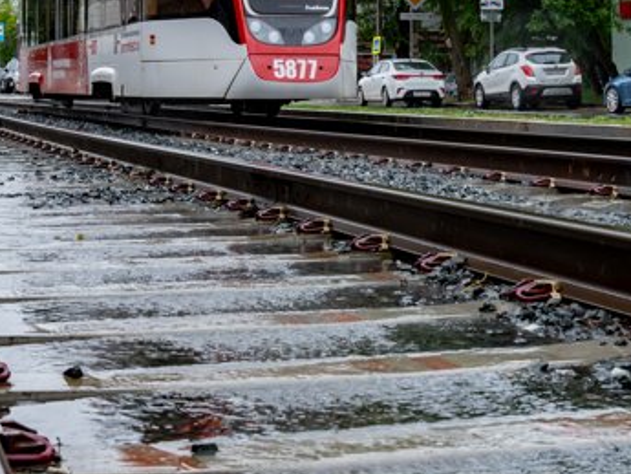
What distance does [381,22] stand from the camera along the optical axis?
5300 centimetres

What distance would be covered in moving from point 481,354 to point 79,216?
4935 mm

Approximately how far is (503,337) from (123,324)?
1.32 meters

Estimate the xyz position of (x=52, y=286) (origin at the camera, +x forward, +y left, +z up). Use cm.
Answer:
(577, 110, -21)

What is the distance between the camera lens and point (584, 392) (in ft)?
12.4

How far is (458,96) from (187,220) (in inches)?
1325

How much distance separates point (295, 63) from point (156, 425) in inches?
529

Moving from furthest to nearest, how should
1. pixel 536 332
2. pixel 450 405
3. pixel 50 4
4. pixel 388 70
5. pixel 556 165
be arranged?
pixel 388 70 → pixel 50 4 → pixel 556 165 → pixel 536 332 → pixel 450 405

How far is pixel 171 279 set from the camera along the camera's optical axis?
19.6 ft

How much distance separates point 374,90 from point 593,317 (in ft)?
114

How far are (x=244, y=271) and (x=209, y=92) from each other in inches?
422

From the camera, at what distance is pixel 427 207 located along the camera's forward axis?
264 inches

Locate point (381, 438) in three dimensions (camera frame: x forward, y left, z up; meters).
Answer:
(3.21, -0.15, -0.47)

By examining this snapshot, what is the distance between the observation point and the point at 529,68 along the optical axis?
3326cm

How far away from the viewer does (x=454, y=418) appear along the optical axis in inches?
136

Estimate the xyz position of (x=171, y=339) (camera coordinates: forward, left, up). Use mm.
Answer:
(4538, 476, -337)

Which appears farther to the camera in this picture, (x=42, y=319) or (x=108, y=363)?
(x=42, y=319)

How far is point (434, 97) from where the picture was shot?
37.6 metres

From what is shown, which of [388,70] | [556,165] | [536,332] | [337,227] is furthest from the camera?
[388,70]

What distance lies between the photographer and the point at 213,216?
8.55m

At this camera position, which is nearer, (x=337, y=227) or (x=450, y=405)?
(x=450, y=405)

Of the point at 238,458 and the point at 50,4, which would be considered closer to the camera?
the point at 238,458

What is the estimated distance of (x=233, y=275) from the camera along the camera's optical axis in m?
6.03
